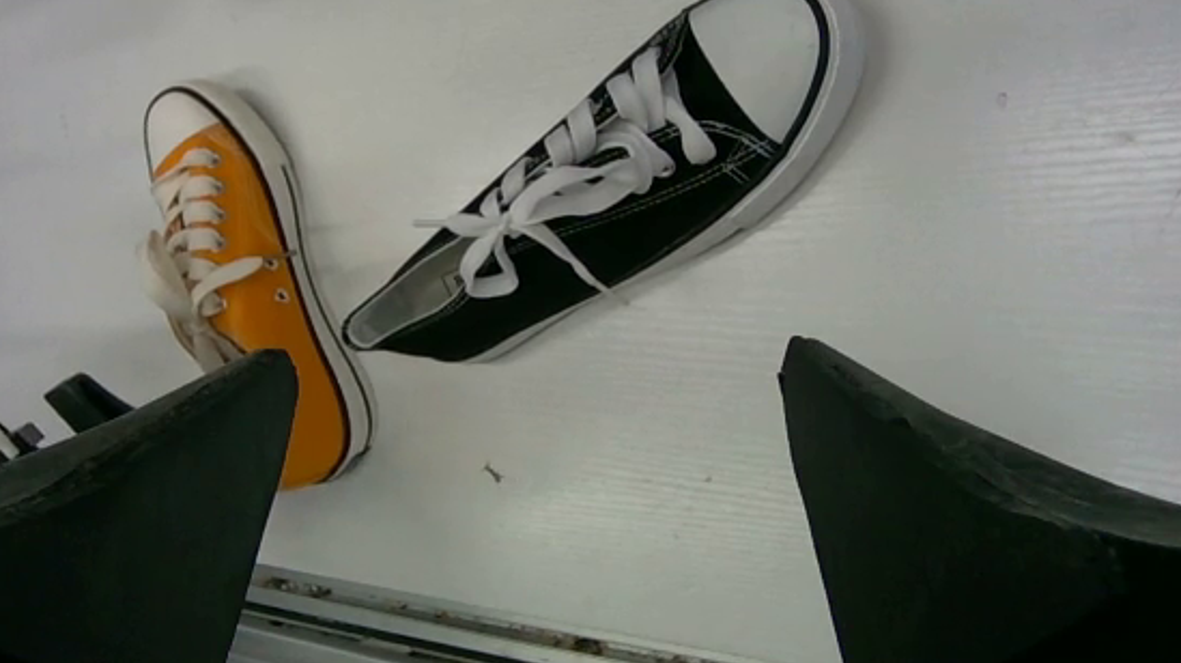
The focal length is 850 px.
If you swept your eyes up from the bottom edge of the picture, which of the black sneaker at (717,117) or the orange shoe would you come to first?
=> The orange shoe.
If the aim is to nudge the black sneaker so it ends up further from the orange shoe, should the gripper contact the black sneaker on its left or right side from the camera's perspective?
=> Left.
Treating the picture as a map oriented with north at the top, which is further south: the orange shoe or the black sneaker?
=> The orange shoe.
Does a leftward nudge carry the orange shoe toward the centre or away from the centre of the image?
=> Away from the centre.
